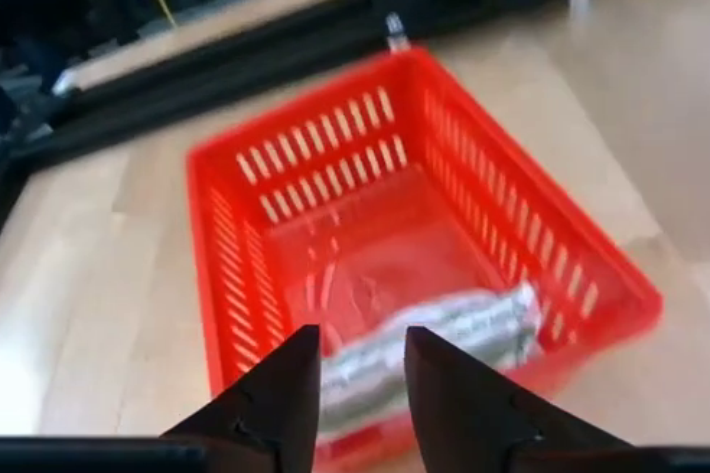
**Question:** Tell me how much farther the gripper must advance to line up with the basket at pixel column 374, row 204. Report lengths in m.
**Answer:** 0.133 m from the fingertips.

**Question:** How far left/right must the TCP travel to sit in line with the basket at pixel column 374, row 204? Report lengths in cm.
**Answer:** Best guess: 1.5 cm to the right.

